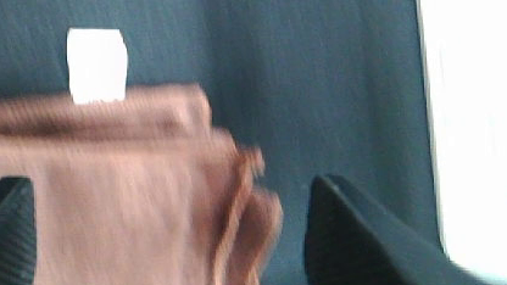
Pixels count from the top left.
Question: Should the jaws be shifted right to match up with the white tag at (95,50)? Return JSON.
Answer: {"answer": false}

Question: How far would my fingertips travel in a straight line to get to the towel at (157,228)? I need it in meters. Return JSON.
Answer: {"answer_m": 0.162}

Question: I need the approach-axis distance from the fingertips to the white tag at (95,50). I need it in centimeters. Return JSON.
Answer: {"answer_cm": 14.0}

